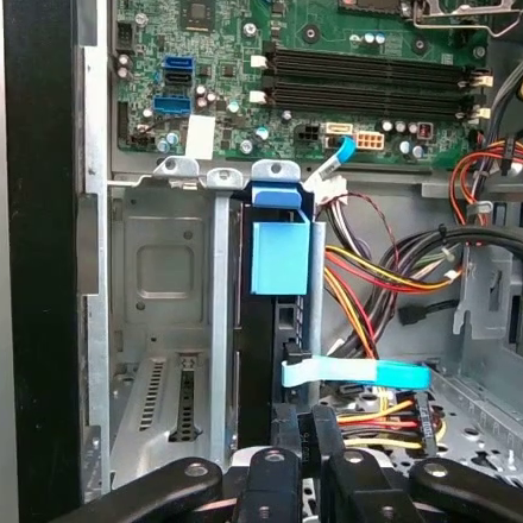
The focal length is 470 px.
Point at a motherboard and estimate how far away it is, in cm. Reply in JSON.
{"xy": [253, 56], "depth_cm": 28.0}
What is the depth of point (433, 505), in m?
0.101
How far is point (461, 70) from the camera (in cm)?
31.6
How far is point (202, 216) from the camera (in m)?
0.318
